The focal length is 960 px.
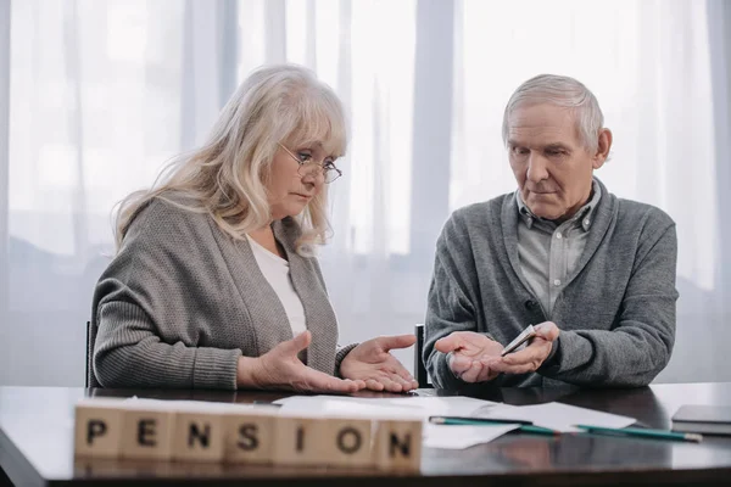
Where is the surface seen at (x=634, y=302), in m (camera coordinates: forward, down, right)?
(2.05, 0.13, 0.58)

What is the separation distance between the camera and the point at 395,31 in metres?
3.34

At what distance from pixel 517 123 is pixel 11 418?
1278 mm

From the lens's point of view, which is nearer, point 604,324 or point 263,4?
point 604,324

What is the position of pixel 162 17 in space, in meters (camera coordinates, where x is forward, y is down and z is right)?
(3.07, -0.72, -0.65)

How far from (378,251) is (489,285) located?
1156 millimetres

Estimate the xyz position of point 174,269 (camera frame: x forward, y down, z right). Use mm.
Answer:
(1734, 47, -346)

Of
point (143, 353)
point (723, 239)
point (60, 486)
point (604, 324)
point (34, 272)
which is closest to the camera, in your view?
point (60, 486)

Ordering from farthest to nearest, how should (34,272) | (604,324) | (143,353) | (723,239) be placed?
1. (723,239)
2. (34,272)
3. (604,324)
4. (143,353)

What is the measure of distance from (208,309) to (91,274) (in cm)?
139

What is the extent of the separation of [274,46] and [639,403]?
77.5 inches

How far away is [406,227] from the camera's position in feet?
11.0

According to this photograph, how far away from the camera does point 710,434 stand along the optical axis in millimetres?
1238

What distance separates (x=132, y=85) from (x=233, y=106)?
1.22 m

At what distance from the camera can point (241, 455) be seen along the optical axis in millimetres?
954

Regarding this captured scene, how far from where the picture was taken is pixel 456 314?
7.04 feet

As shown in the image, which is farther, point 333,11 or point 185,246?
point 333,11

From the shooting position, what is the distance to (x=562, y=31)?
357cm

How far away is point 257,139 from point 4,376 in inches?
60.9

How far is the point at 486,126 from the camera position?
344 centimetres

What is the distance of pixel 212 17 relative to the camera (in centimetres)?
312

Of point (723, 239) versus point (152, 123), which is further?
point (723, 239)

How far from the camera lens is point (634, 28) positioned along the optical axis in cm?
364
